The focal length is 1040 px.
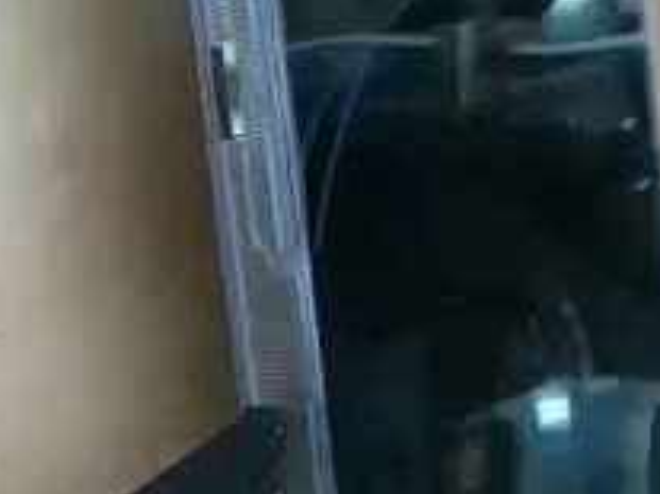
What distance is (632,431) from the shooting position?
189mm

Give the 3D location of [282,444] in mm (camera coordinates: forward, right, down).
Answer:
(96, -4, 18)

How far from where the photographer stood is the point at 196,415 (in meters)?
0.138

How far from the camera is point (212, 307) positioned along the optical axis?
0.464 ft

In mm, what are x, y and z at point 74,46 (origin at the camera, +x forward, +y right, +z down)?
(129, -32, -25)

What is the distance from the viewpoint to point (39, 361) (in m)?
0.121

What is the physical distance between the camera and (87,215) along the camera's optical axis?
5.05 inches

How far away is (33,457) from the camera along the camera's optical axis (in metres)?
0.119

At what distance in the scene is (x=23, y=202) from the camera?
12.2 centimetres

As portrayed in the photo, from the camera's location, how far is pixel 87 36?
13.1cm

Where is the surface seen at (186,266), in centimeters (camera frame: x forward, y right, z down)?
(13.9, -1.9, 0.3)

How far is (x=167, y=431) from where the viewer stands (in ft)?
0.439
